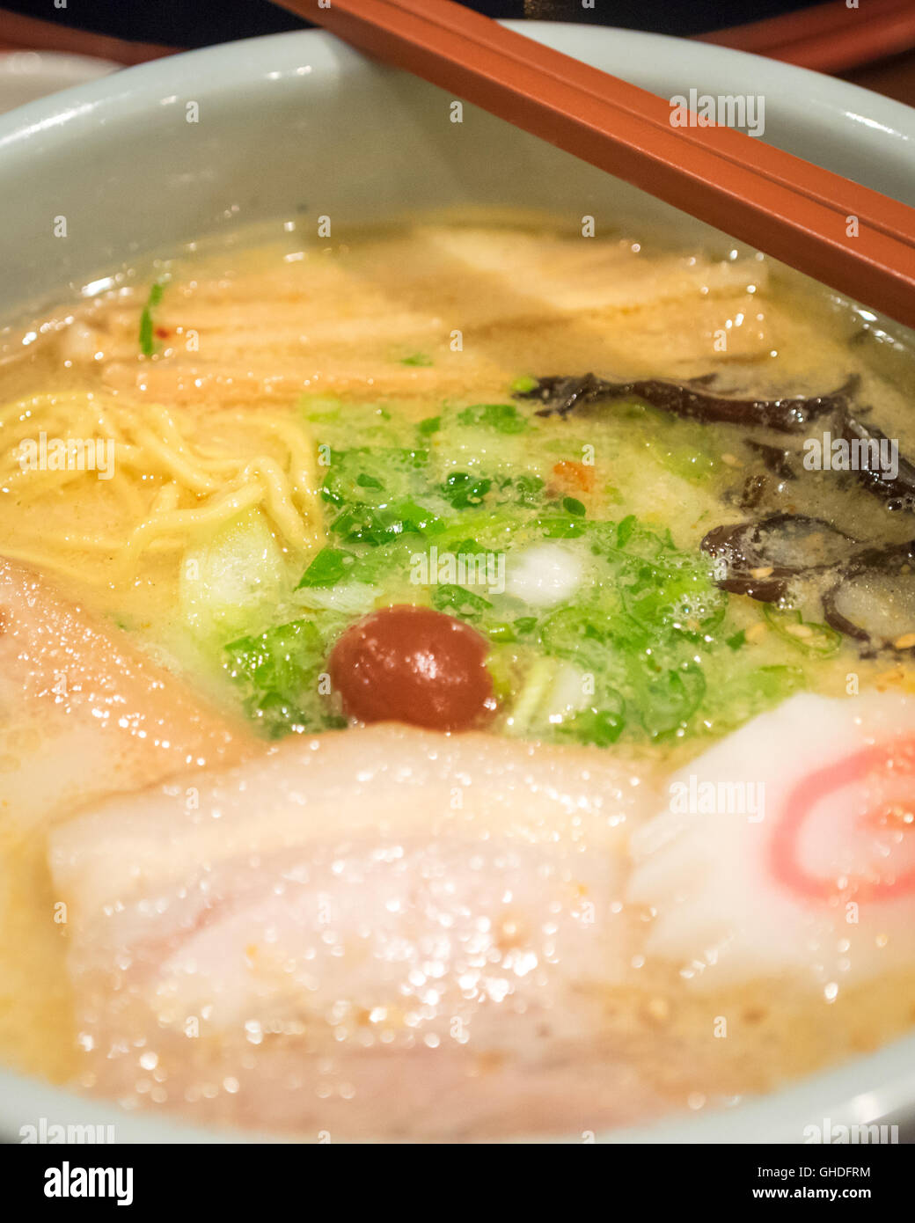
What is the depth value of the red pickled plum at (x=413, y=670)? Answer: ~18.7 centimetres
What's the depth of the sliced pork belly at (x=359, y=936) in this frame? Answer: ~17.0 centimetres
Camera distance of pixel (x=885, y=247)? Answer: ~19.0 centimetres
